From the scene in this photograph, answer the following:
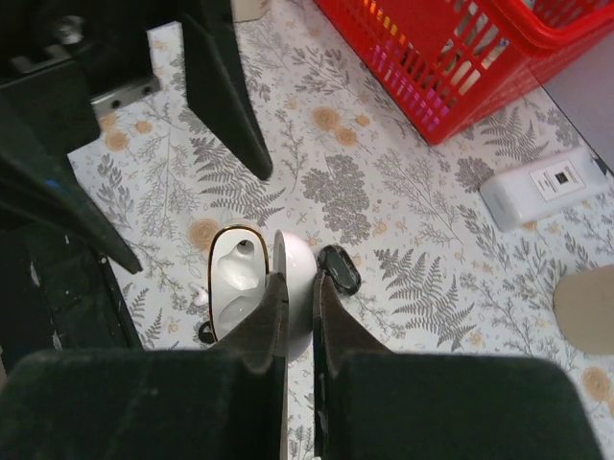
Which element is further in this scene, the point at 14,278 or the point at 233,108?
the point at 14,278

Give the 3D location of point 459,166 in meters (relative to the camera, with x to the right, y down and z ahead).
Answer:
(0.221, -0.099, 0.547)

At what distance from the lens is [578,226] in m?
0.540

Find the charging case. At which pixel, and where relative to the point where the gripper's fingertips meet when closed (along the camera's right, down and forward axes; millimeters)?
(251,278), offset (-21, -2, 0)

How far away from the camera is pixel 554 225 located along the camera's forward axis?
53.5 centimetres

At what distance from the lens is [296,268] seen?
0.448ft

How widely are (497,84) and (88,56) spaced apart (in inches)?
14.63

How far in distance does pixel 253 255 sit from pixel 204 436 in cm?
12.0

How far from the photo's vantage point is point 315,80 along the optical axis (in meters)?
0.562

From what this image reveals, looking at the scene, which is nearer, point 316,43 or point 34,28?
point 34,28

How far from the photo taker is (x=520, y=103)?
0.600m

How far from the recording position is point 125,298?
43.2 cm

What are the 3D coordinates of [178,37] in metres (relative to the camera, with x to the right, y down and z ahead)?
(-0.191, -0.293, 0.556)

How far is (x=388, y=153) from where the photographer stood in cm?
53.8

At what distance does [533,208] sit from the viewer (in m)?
0.487

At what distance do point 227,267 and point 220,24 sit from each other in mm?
122

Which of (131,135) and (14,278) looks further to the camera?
(131,135)

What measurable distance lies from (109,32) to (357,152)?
0.390 meters
